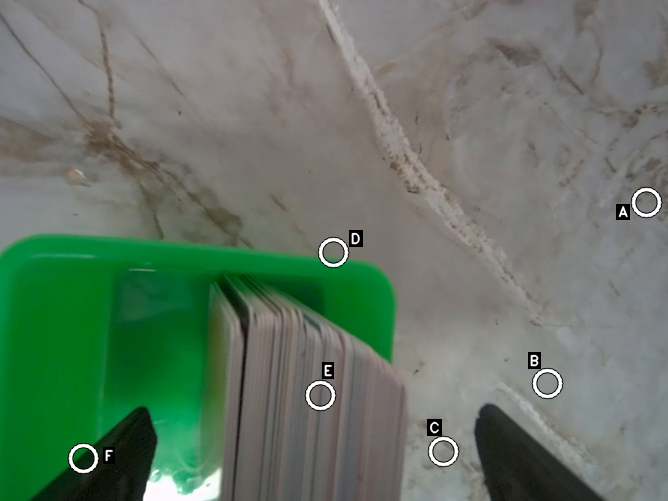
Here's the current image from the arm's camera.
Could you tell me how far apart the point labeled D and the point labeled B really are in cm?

11.6

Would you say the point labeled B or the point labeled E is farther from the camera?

point labeled B

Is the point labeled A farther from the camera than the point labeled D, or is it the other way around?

point labeled A

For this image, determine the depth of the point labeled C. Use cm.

14.6

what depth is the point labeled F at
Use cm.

7.3

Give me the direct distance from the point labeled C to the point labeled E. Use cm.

9.9

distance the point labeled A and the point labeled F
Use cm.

23.5

